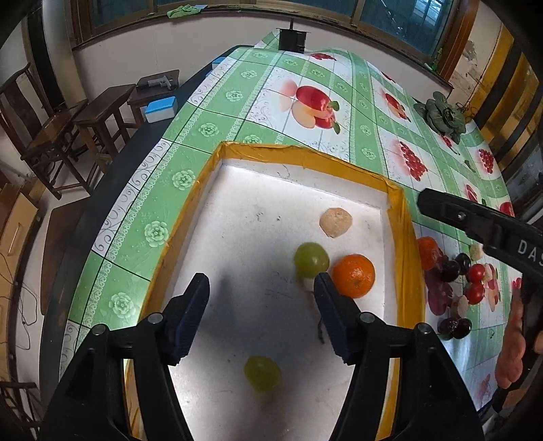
**Question:** How far into the scene is the spot at pixel [275, 125], counting from the camera?
**Answer:** 22.8 centimetres.

**Question:** What's the camera-distance offset of the spot at pixel [304, 130] beyond the spot at pixel [92, 296]?
**Answer:** By about 12.6 centimetres.

**Question:** What distance separates the spot at pixel [408, 252] from the camera?
**Answer:** Roughly 14.9 centimetres from the viewpoint.

**Question:** Need the closer of the spot at pixel [340, 250] and the spot at pixel [168, 289] to the camera.
**Answer:** The spot at pixel [168, 289] is nearer the lens.

**Question:** Less than 30 centimetres from the camera: is that where the spot at pixel [391, 287] is?
**Answer:** Yes

